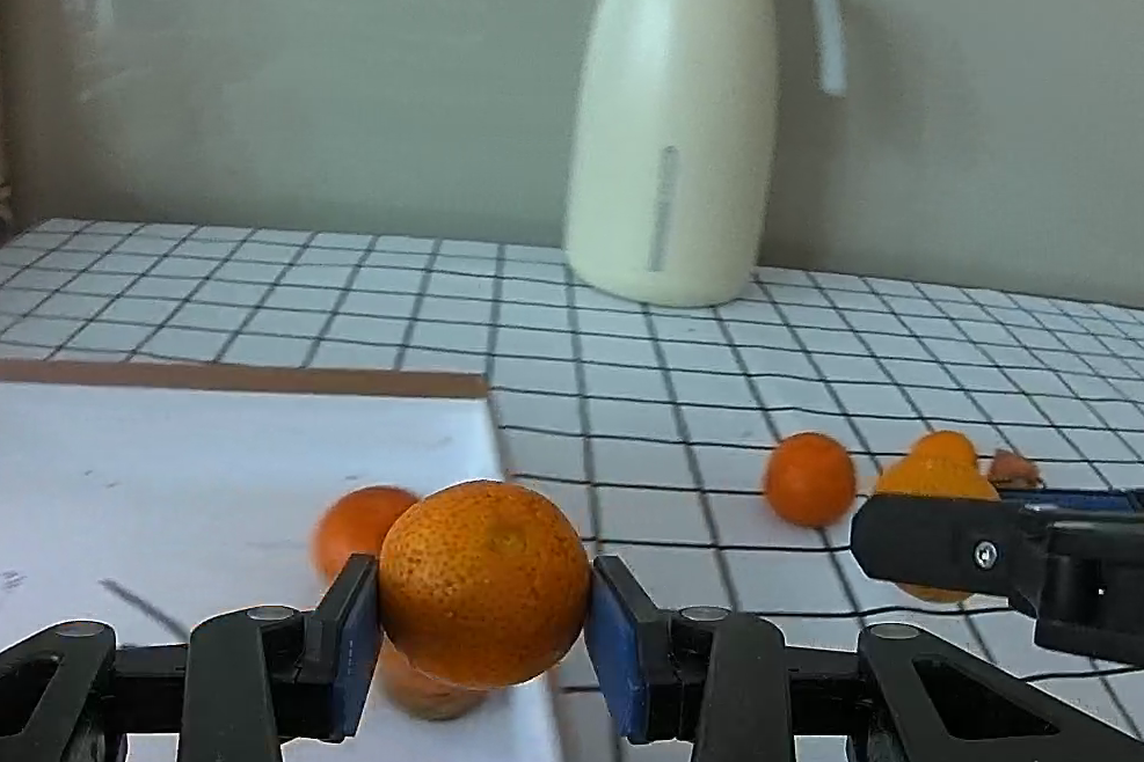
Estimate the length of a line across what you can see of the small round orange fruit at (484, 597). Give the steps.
Real size ≈ 3.4 cm
Edges: (484, 481), (484, 688)
Apparent size = 688 − 481 = 207 px
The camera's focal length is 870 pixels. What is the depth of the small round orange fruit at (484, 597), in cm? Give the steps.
Depth = focal length × real size ÷ apparent size = 870 × 3.4 ÷ 207 = 14.3 cm
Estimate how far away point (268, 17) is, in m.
0.611
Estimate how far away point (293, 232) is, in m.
0.633
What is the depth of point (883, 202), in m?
0.641
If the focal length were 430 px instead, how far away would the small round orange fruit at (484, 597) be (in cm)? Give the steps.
Depth = focal length × real size ÷ apparent size = 430 × 3.4 ÷ 207 = 7.1 cm
